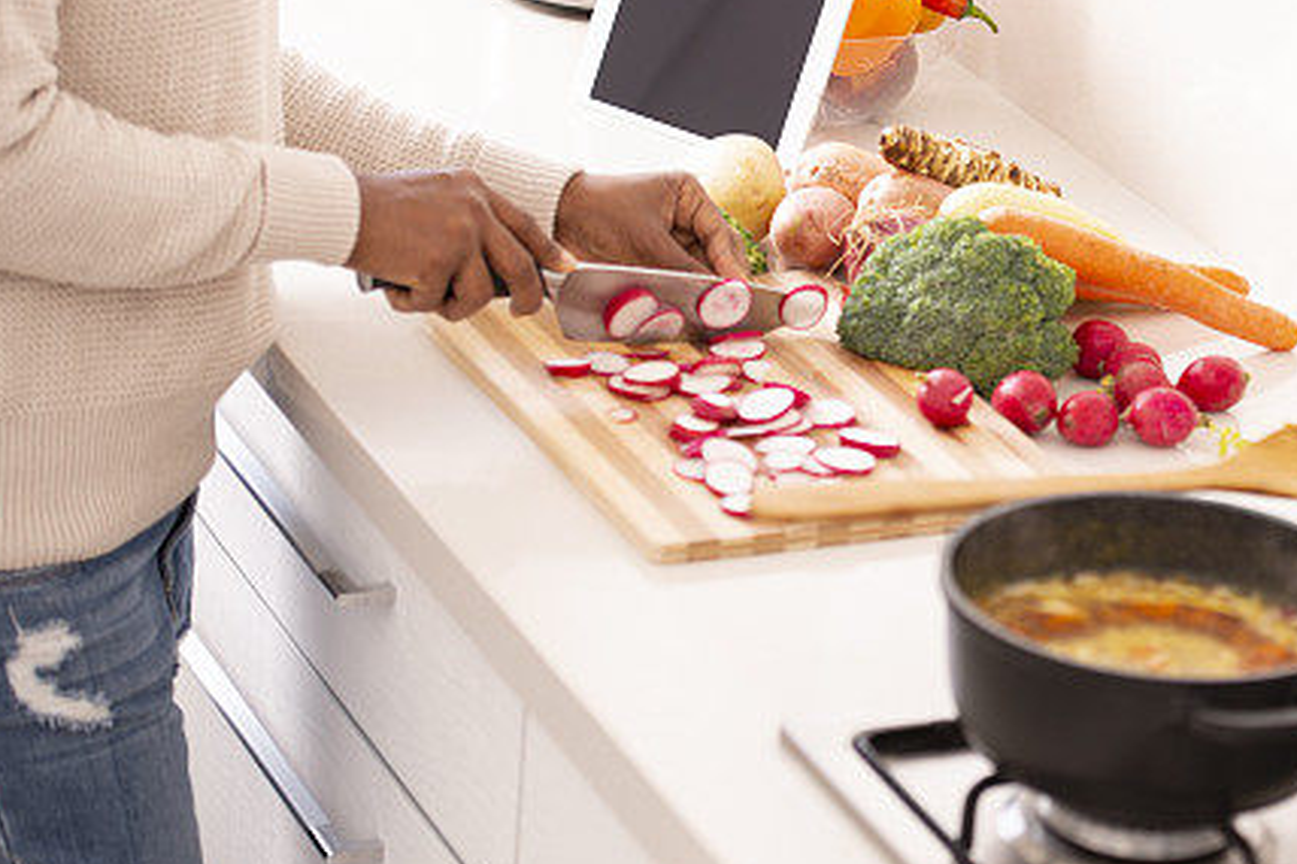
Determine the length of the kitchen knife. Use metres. ~0.27 meters
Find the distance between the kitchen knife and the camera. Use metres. ~2.56 meters
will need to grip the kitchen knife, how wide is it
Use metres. ~0.04 meters
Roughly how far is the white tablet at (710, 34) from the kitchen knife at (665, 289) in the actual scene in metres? ~0.37 meters
